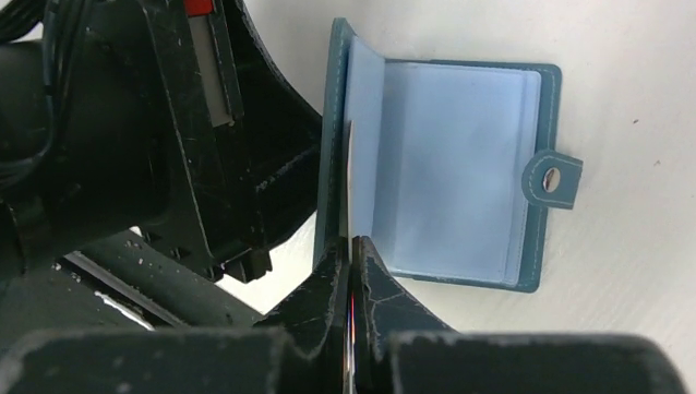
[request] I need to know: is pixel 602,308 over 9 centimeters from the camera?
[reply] yes
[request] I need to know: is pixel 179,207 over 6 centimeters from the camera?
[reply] yes
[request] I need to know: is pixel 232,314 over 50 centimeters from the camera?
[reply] no
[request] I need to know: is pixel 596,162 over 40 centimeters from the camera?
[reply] no
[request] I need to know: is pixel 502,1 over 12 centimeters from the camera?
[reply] yes
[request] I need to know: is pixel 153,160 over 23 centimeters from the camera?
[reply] no
